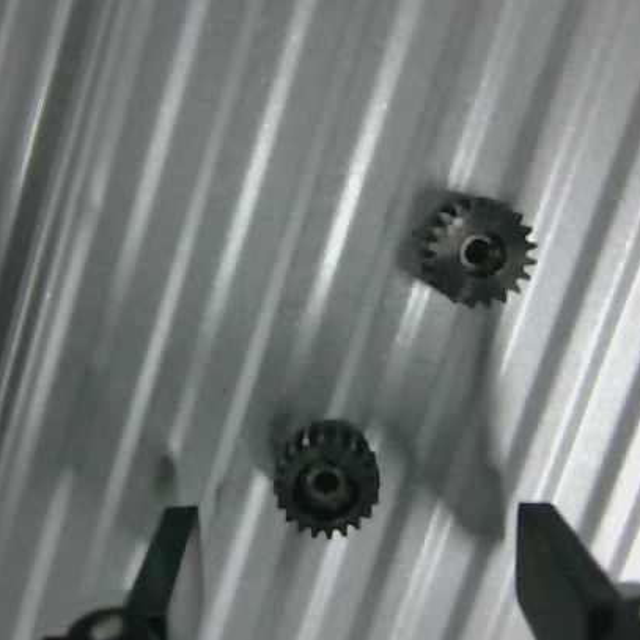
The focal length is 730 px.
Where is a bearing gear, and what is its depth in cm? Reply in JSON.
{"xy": [324, 472], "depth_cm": 14.8}
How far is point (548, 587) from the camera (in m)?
0.132
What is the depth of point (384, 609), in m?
0.160
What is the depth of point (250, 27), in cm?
14.3
